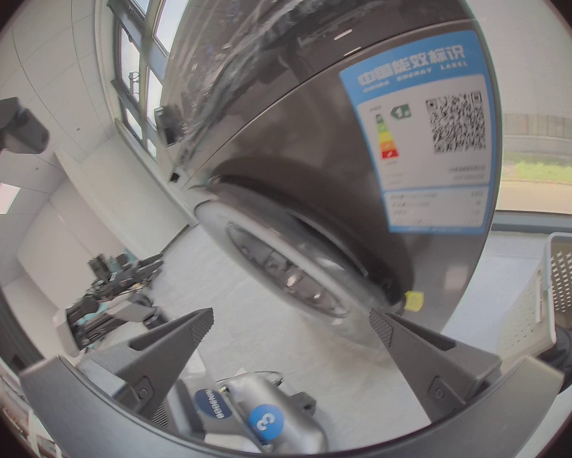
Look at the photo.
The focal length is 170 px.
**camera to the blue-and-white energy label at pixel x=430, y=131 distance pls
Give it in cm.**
6 centimetres

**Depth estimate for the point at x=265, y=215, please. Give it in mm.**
138 millimetres

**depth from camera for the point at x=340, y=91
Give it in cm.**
7 centimetres

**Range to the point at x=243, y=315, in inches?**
37 inches

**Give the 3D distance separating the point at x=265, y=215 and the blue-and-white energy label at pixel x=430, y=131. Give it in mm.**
121 millimetres

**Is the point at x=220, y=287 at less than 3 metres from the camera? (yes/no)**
Yes

